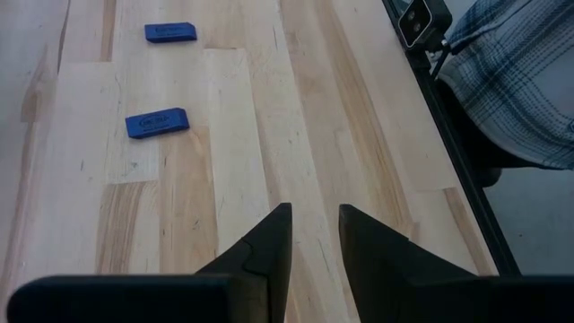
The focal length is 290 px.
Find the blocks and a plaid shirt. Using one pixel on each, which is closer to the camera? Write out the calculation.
Blocks: pixel (158, 121), depth ≈ 24.9 cm
Plaid shirt: pixel (529, 81), depth ≈ 28.2 cm
Comparison: 24.9 < 28.2
Closer: blocks
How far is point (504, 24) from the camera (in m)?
0.282
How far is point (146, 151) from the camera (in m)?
0.243
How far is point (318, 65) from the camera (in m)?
0.312
